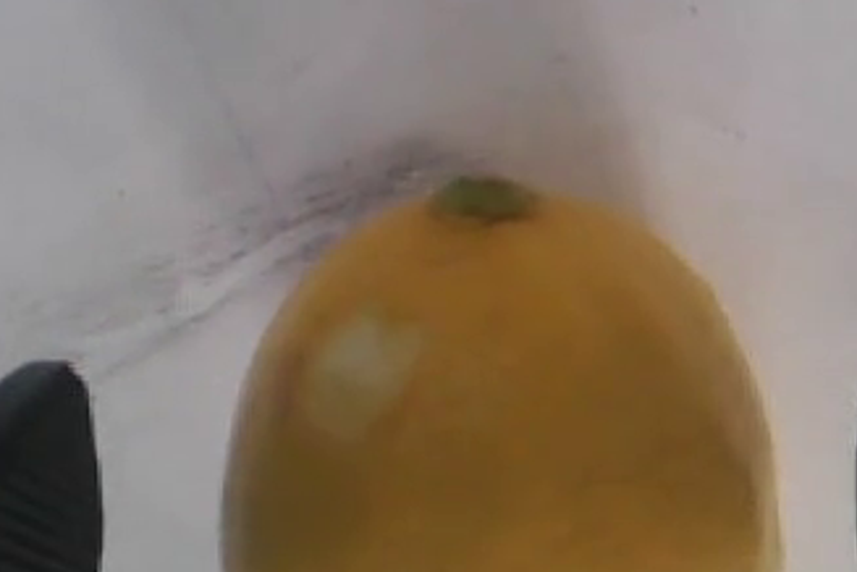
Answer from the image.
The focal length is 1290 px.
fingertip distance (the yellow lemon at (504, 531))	0.6in
